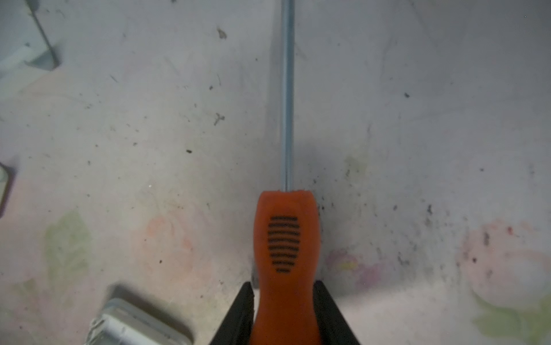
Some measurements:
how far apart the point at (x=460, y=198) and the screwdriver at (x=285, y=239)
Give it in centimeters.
7.8 cm
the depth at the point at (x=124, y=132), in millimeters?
94 mm
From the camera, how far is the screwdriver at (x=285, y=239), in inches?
2.7 in
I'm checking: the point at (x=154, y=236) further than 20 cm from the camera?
no
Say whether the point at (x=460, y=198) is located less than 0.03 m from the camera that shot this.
no
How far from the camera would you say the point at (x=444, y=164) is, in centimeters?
8.2 cm
